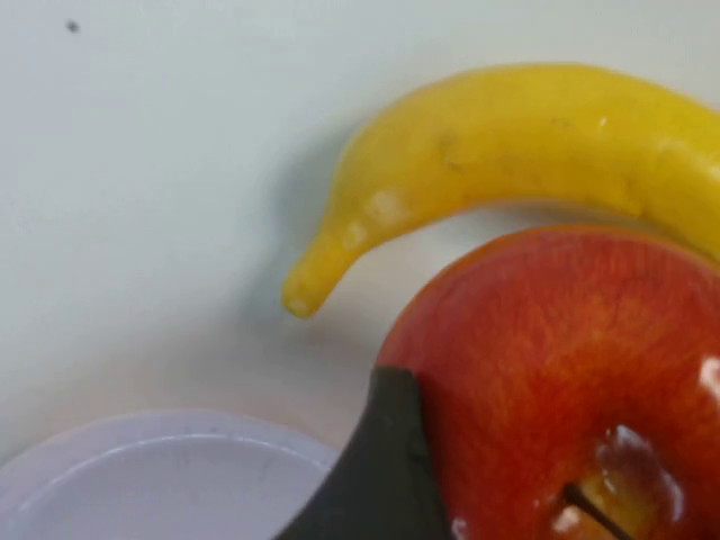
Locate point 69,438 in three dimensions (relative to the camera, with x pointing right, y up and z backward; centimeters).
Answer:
(-9.8, -5.5, -23.5)

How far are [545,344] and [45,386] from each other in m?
0.198

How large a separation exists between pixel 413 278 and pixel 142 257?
91mm

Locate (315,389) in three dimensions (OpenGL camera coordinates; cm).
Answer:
(-1.3, -3.7, -22.8)

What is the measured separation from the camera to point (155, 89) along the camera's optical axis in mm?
220

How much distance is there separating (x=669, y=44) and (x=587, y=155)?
5.7 cm

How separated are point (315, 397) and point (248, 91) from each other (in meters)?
0.102

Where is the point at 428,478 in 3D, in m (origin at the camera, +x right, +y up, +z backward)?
(0.008, -0.022, -0.076)

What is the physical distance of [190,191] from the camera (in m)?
0.224

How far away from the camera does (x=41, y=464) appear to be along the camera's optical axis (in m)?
0.233

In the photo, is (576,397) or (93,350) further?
(93,350)

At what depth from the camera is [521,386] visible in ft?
0.303

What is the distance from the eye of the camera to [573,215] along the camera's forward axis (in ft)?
0.709

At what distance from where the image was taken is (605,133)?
0.565ft

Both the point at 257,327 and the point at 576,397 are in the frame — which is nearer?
the point at 576,397

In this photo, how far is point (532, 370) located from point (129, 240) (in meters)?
0.170

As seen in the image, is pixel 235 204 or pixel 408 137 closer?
pixel 408 137

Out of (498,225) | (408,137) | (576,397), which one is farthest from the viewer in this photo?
(498,225)

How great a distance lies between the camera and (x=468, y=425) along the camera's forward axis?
93 millimetres

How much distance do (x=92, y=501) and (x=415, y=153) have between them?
164 mm

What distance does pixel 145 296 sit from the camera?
9.07 inches

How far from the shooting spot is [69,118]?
0.224m

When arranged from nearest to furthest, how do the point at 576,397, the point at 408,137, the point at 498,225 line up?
the point at 576,397 < the point at 408,137 < the point at 498,225
